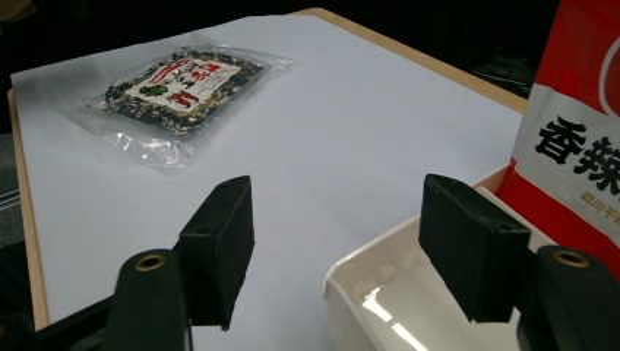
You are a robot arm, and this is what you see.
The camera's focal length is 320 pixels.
Q: Say the depth of pixel x=575, y=190. Measure in mm. Roughly is fine. Don't use digits.
A: One hundred ninety-five millimetres.
Q: Pixel x=275, y=199 is how far from the camera, in mm? Roughly is fine. Don't use digits.
A: Two hundred ninety-five millimetres.
Q: I'm trying to tell which is farther from the camera, pixel x=345, y=236 or pixel x=556, y=110.
A: Pixel x=345, y=236.
Q: depth of pixel x=25, y=146
Measure in mm. Roughly is fine. Don't use digits.
A: Three hundred fifty-two millimetres.
Q: Looking at this photo, what's the depth of pixel x=262, y=35, in mm? Roughly is fine. Don't use digits.
A: Five hundred fifty-five millimetres.
Q: Give me the depth of pixel x=446, y=247. Measure in mm. Roughly is fine. Don't use digits.
A: Eighty-six millimetres.
